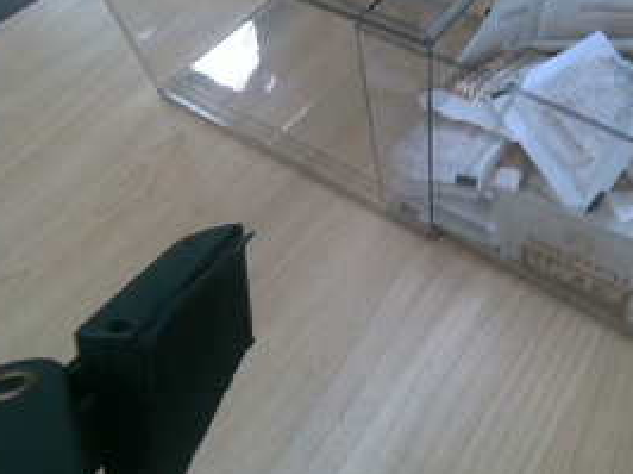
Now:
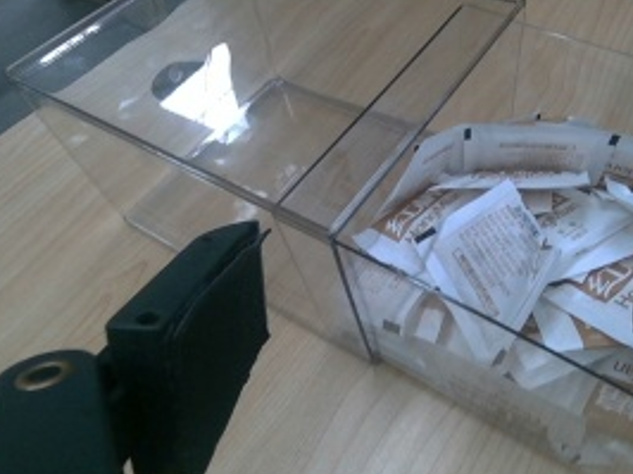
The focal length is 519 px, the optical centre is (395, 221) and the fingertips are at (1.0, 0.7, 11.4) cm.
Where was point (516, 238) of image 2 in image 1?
[611, 86]
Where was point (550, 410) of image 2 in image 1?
out of view
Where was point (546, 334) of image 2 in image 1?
out of view
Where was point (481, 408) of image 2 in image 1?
[554, 278]
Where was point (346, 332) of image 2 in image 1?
[405, 201]
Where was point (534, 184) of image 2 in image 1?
[623, 43]
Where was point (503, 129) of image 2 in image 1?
out of view
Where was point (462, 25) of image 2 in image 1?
out of view
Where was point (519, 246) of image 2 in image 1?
[615, 94]
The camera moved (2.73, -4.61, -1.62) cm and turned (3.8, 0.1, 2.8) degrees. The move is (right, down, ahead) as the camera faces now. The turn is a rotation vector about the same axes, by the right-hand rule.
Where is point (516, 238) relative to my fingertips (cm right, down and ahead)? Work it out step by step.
Same point in image 1: (611, 86)
Lens distortion: small
Without the rotation = (611, 86) rotated by (-3.8, -0.1, -2.8) degrees = (601, 112)
Shift in y = 112 − 238 = -126 px
Pixels from centre = 112 − 221 = -109 px
Depth = (focal length × move down − pixels from centre × move ahead) / shift = (519 × (-4.61) − (-109) × (-1.62)) / (-126) = (-2392.59 − 176.58) / (-126) = -2569.17 / (-126) = 20.4 cm
Right of the camera = (x − centre x) × depth / focal length = (516 − 395) × 20.4 / 519 = 4.8 cm
Down from the camera = (y − centre y) × depth / focal length = (238 − 221) × 20.4 / 519 = 0.7 cm
From the fingertips = (right, down, depth) − fingertips = (4.8, 0.7, 20.4) − (1.0, 0.7, 11.4) = (3.8, 0.0, 9.0) cm
Would closing now pinch that exact spot? no
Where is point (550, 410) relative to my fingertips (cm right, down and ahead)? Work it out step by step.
Same point in image 1: out of view, so can't triangulate
Estimated depth ≈ 17.9 cm
Right of the camera = (x − centre x) × depth / focal length = (550 − 395) × 17.9 / 519 = 5.3 cm
Down from the camera = (y − centre y) × depth / focal length = (410 − 221) × 17.9 / 519 = 6.5 cm
From the fingertips = (right, down, depth) − fingertips = (5.3, 6.5, 17.9) − (1.0, 0.7, 11.4) = (4.3, 5.8, 6.5) cm
Would closing now pinch that exact spot? no
